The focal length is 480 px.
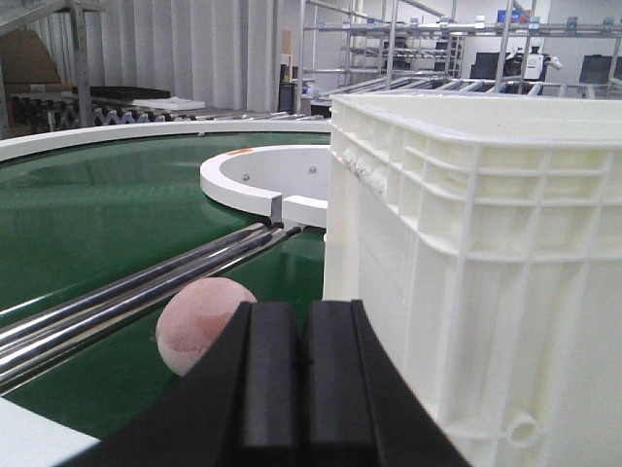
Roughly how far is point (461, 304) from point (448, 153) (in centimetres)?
6.7

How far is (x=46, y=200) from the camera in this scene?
845 mm

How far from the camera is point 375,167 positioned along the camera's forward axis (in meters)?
0.308

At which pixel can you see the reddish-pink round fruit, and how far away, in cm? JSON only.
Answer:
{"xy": [200, 324], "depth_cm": 36.0}

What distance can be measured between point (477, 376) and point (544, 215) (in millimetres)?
82

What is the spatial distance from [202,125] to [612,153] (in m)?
1.475

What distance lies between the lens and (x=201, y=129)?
5.122 feet

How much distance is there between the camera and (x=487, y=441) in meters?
0.230

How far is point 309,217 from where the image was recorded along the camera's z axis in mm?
744

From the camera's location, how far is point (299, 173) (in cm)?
118.4

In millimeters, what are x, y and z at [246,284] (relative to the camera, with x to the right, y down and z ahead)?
(-60, 86, 572)

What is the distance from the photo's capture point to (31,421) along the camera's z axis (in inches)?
11.52

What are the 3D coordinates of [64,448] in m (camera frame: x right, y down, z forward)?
(-0.130, 0.133, 0.275)

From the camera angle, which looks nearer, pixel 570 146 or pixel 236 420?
pixel 236 420

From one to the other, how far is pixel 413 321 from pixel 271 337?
16.0cm

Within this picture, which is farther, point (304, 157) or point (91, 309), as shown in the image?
point (304, 157)

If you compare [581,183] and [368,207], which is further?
[368,207]

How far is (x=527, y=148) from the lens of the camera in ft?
0.623
